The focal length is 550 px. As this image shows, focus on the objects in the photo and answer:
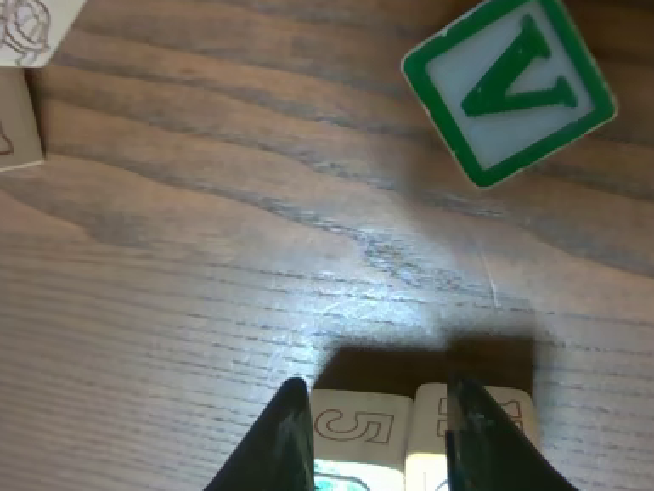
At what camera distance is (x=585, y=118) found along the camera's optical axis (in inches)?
3.75

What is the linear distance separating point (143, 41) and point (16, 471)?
15.0 cm

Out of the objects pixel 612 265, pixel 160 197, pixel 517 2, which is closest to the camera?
pixel 517 2

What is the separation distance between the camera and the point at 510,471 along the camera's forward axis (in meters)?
0.062

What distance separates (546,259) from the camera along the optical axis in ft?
0.436

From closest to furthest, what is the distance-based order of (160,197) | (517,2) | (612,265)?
1. (517,2)
2. (612,265)
3. (160,197)

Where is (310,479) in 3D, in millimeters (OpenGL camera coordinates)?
(-3, -37, -90)

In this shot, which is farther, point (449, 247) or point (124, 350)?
point (124, 350)

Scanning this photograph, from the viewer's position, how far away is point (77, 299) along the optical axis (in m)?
0.170

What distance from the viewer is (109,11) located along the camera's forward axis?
0.143 meters

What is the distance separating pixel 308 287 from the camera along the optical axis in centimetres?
15.0

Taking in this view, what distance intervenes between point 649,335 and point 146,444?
14.9cm

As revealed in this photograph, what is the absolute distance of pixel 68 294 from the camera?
170 mm

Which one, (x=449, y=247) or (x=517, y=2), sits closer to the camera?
(x=517, y=2)

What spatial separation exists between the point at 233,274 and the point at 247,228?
0.014 m

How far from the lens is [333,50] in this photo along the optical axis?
0.433ft

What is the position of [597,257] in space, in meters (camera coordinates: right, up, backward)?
(0.066, -0.003, -0.130)

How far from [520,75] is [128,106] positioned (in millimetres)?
103

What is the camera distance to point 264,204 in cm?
14.7

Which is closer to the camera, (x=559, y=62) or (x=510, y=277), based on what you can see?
(x=559, y=62)

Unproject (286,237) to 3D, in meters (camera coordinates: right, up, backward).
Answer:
(-0.011, 0.002, -0.148)

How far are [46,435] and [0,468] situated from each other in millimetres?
25

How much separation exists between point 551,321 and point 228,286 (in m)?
0.086
